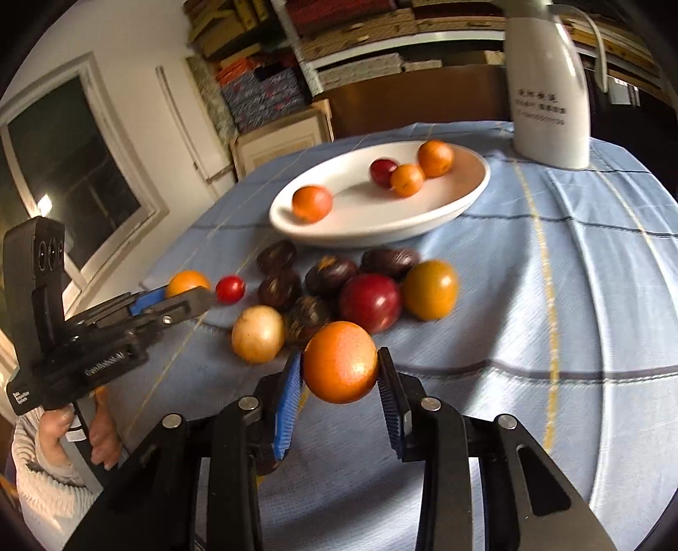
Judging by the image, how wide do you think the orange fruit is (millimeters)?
31 mm
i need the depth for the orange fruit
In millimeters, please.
99 mm
